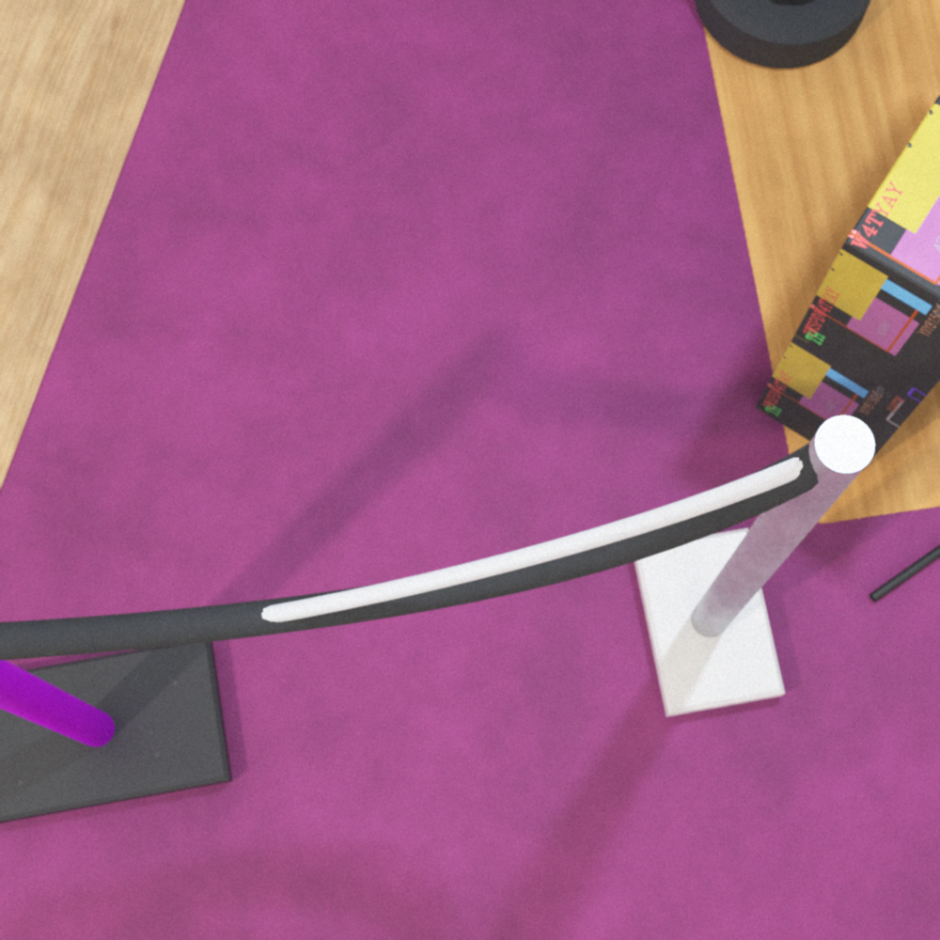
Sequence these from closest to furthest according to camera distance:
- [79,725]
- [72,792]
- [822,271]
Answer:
[79,725] → [72,792] → [822,271]

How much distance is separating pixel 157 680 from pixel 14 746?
0.243 ft

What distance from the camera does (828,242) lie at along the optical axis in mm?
904

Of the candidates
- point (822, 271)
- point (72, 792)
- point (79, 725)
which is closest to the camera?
point (79, 725)

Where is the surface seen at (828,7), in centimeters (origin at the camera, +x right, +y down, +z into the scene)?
(18.6, -24.0, 89.9)

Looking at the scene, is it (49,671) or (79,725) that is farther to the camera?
(49,671)

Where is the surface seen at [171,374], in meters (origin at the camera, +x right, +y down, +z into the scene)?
(-0.153, -0.049, 0.890)

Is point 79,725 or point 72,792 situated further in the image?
point 72,792

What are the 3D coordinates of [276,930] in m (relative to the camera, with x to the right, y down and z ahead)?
(-0.091, 0.218, 0.822)

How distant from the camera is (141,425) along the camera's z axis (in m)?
0.883

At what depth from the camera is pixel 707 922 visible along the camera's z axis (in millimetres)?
821

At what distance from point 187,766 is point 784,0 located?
0.489 metres

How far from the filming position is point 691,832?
0.831 meters

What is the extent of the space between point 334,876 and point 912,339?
368 millimetres

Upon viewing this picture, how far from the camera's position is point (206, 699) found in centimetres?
83.4

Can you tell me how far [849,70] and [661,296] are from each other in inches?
6.46

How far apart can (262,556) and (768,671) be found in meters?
0.255

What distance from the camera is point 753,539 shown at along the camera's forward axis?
0.649 metres

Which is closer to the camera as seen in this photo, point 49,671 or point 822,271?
point 49,671

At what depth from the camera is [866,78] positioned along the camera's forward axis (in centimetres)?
92.7

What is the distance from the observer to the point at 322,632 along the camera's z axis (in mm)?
856

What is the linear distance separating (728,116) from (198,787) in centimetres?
44.2

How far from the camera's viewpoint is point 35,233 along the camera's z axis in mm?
1790
